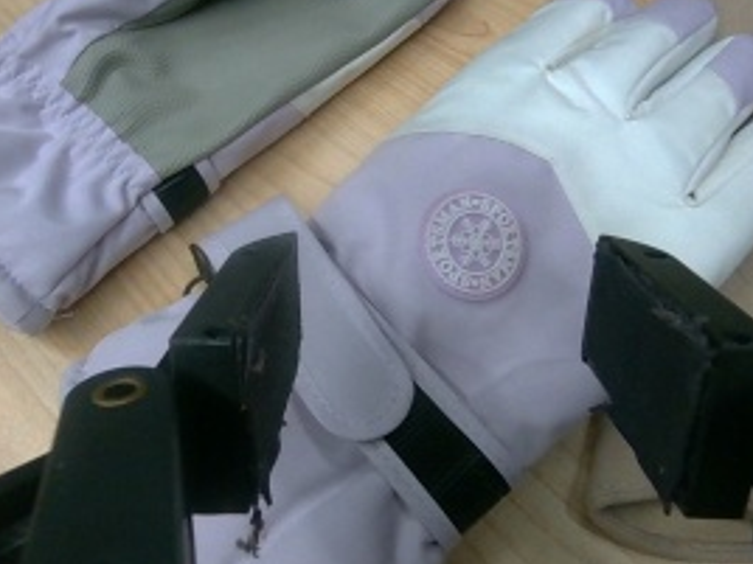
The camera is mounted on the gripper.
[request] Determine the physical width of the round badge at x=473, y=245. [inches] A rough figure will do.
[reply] 1
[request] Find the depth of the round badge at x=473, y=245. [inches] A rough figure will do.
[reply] 6
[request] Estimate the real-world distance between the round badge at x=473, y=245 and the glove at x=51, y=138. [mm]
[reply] 141
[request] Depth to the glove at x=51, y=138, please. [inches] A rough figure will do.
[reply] 8
